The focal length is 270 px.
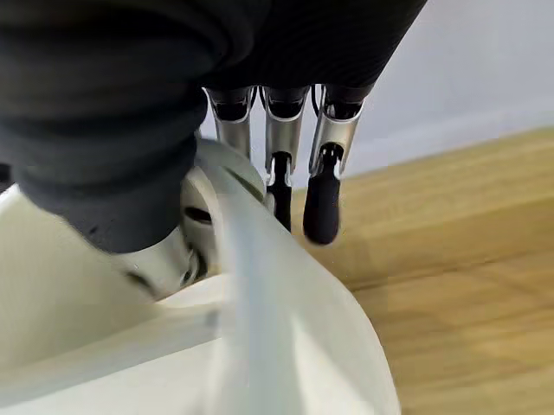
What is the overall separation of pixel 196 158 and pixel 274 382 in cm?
7.1

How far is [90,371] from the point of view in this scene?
0.379 ft

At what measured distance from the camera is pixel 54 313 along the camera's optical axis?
119 mm

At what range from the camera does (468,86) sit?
381mm

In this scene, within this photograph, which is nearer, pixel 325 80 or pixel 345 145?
pixel 325 80

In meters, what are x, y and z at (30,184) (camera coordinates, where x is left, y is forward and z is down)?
(0.055, 0.065, -0.009)

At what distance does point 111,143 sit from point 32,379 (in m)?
0.123

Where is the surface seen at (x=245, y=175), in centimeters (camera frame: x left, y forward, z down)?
(0.7, 11.0, -1.8)

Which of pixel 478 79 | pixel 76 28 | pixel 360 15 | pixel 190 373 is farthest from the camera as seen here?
pixel 478 79

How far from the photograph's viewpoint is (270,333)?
0.237 ft

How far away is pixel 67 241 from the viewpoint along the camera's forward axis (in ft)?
0.395

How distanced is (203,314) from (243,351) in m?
0.055

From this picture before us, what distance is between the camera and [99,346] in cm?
12.6

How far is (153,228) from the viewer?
0.083 m

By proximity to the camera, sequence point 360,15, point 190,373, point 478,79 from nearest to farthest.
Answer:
point 360,15
point 190,373
point 478,79

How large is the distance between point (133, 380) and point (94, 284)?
4.8 cm

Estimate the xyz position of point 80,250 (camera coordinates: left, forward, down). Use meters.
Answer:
(0.082, 0.123, 0.013)

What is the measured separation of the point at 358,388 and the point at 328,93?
0.344ft

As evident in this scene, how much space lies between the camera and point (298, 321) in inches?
3.01

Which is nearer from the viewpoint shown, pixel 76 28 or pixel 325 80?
pixel 76 28

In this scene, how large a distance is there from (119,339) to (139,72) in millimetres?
122

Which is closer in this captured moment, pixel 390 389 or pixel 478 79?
pixel 390 389

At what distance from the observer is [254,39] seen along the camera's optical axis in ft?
0.207
